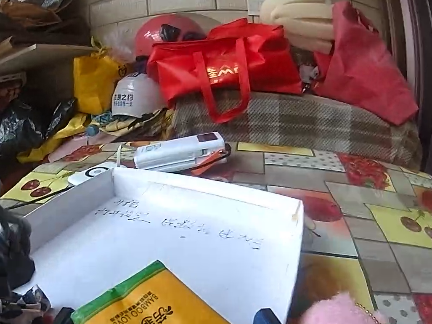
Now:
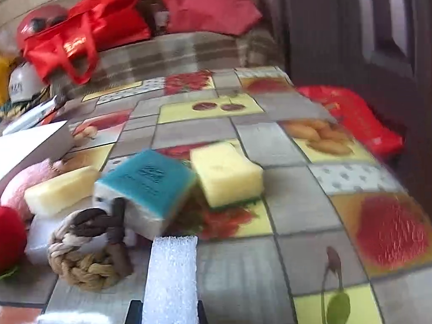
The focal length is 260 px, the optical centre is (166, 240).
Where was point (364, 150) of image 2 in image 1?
out of view
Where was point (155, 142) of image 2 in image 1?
[408, 279]
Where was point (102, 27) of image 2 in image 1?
[260, 64]
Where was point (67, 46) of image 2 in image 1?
[210, 70]
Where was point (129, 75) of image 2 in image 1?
[274, 130]
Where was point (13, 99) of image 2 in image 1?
[115, 112]
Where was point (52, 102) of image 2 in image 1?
[219, 142]
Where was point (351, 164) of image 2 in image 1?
out of view
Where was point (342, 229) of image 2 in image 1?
out of view
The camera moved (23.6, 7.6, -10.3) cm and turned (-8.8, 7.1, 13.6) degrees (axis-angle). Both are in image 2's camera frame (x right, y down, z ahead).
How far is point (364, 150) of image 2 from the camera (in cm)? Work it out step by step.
Match in image 1: out of view, so can't triangulate
Estimated depth ≈ 21.6 cm
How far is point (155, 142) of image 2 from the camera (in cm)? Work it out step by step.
Match in image 1: (408, 279)
Lens distortion: too large to triangulate
Estimated depth ≈ 30.8 cm
